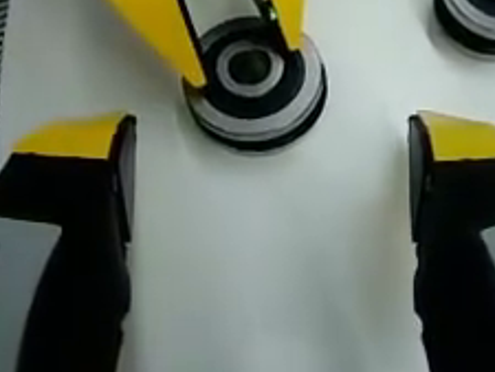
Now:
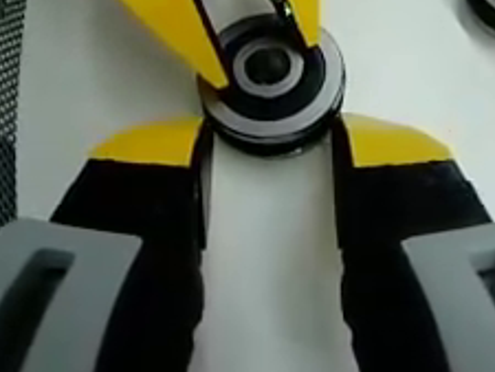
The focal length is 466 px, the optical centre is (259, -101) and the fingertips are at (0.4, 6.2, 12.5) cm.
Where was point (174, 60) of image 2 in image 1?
[157, 59]
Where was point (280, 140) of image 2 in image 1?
[259, 137]
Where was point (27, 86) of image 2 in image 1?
[8, 84]
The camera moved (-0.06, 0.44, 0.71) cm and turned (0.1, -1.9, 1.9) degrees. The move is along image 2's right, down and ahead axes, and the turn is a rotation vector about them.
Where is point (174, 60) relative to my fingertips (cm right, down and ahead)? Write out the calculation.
Same point in image 1: (157, 59)
Lens distortion: too large to triangulate
Depth by eye ≈ 14.9 cm
Right of the camera ≈ -2.9 cm
Down from the camera ≈ 5.4 cm
From the fingertips = (right, down, depth) - fingertips = (-2.9, 5.4, 14.9) - (0.4, 6.2, 12.5) = (-3.3, -0.8, 2.4) cm
Is that point where the fingertips would close? no
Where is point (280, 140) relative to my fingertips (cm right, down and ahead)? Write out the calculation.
Same point in image 1: (259, 137)
Lens distortion: too large to triangulate
Depth by eye ≈ 11.0 cm
Right of the camera ≈ 0.5 cm
Down from the camera ≈ 6.3 cm
From the fingertips = (right, down, depth) - fingertips = (0.5, 6.3, 11.0) - (0.4, 6.2, 12.5) = (0.1, 0.1, -1.5) cm
Is that point where the fingertips would close? yes
